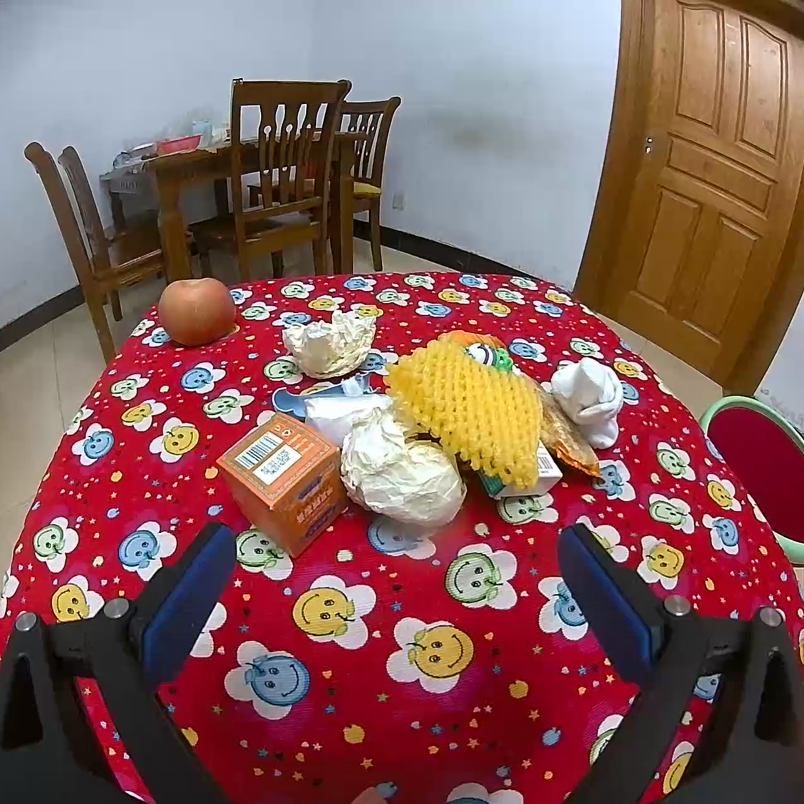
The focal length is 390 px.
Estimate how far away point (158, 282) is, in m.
1.822
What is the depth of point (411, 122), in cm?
165.4
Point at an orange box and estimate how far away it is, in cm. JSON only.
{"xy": [283, 479], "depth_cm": 16.1}
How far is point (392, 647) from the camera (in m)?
0.150
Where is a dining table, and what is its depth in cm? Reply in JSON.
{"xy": [190, 163], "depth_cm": 81.3}
